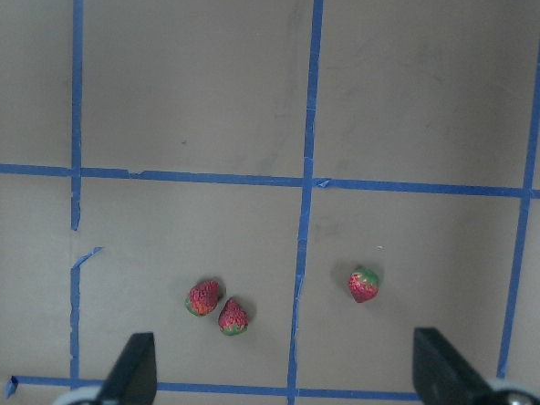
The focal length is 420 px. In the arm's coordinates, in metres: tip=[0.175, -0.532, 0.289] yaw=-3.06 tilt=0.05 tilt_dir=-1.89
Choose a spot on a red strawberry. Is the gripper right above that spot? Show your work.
Red strawberry: at (364, 282)
Going straight down, the gripper lands at: (258, 224)
Error right in the picture: about 0.107 m
Error up in the picture: about -0.059 m
Picture right, in the arm's axes = (cos(yaw), sin(yaw)) = (cos(-3.06), sin(-3.06)) = (-0.997, -0.082)
Picture up, in the arm's axes = (-sin(yaw), cos(yaw)) = (0.082, -0.997)
Move = error right * picture right + error up * picture up = 0.107 * (-0.997, -0.082) + (-0.059) * (0.082, -0.997) = (-0.112, 0.050) m
Target = tip + move = (0.175, -0.532) + (-0.112, 0.050) = (0.063, -0.482) m
Distance to move = sqrt((-0.112)^2 + 0.050^2) = 0.123 m
Lined up (within 0.02 m)? 0.123 >= 0.02, so no
